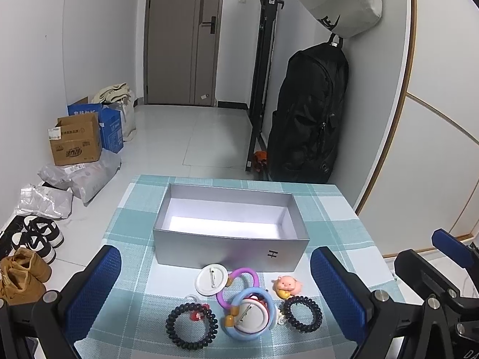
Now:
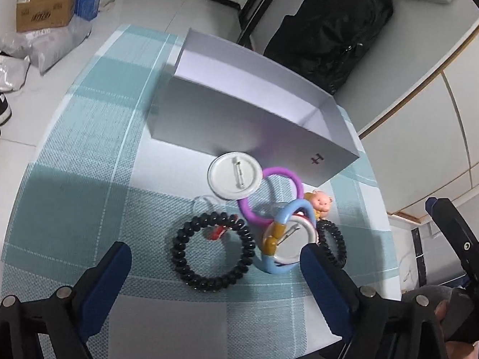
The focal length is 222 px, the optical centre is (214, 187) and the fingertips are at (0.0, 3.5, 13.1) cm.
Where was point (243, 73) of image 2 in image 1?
[220, 202]
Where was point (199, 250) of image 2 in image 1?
[186, 326]
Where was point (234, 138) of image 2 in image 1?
[209, 256]
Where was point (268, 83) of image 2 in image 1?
[242, 204]
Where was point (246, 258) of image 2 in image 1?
[212, 329]
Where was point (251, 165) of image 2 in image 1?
[220, 271]
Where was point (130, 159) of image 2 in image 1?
[145, 278]
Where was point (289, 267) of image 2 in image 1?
[257, 334]
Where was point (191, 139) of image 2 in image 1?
[184, 261]
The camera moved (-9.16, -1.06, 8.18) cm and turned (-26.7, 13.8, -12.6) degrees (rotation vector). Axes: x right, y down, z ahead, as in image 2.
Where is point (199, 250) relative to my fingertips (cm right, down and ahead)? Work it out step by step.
In image 1: (186, 326)
Lens distortion: too large to triangulate
Depth: about 14.4 cm
Right of the camera = (x - centre x) * depth / focal length = (199 - 214) * 14.4 / 222 = -1.0 cm
Down from the camera = (y - centre y) * depth / focal length = (250 - 187) * 14.4 / 222 = 4.1 cm
From the fingertips = (right, down, depth) - fingertips = (-1.0, 4.1, 14.4) - (0.0, 3.5, 13.1) = (-1.0, 0.6, 1.3) cm
Would closing now pinch that exact spot? maybe
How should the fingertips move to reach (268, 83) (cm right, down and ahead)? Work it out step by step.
In image 1: (242, 204)
Lens distortion: too large to triangulate
Depth: about 22.1 cm
Right of the camera: about 6.0 cm
Down from the camera: about -11.4 cm
From the fingertips = (right, down, depth) - fingertips = (6.0, -11.4, 22.1) - (0.0, 3.5, 13.1) = (6.0, -14.9, 9.0) cm
Would closing now pinch that exact spot? no
